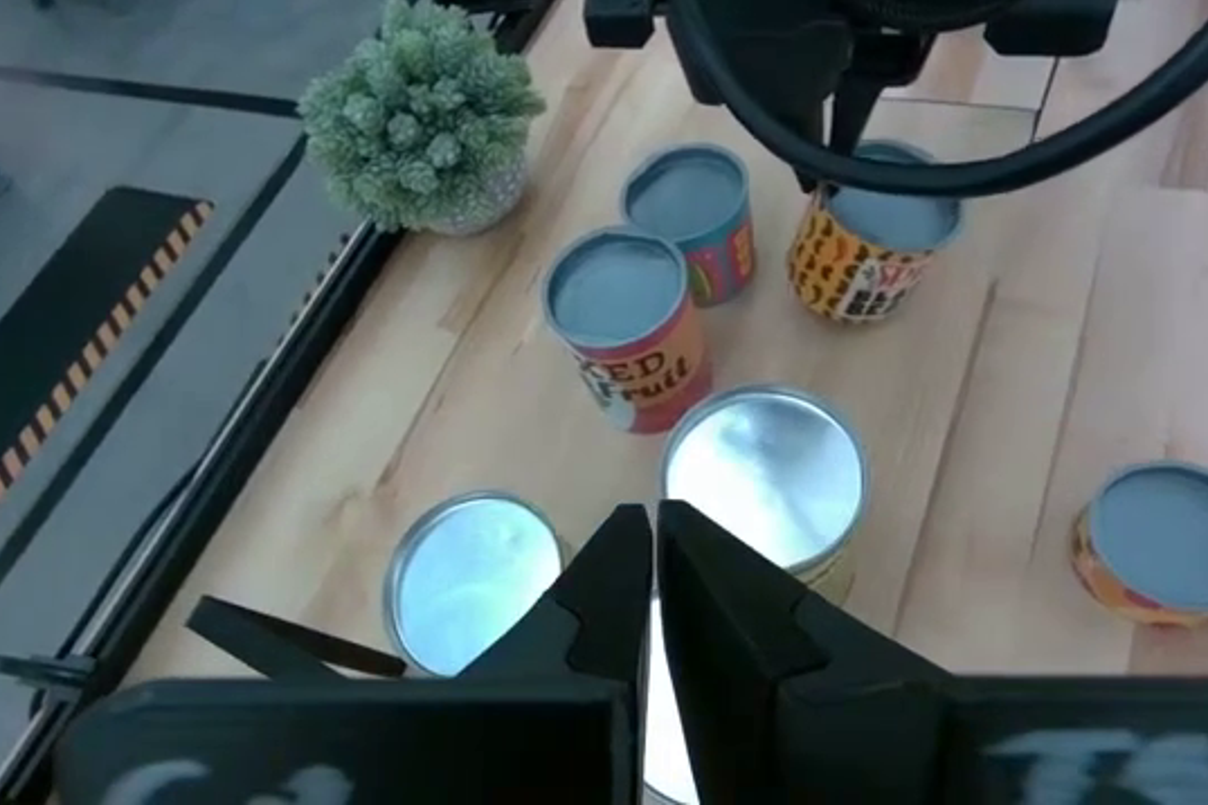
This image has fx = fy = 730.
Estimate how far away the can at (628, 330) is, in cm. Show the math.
Real size ≈ 5.6 cm
Edges: (577, 362), (688, 294)
Size in the image = √((688 - 577)² + (362 - 294)²) = 130 px
Depth = focal length × real size / size in the image = 730 × 5.6 / 130 = 31.4 cm
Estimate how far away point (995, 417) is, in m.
0.372
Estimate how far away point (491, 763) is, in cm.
3.6
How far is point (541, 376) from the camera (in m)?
0.465
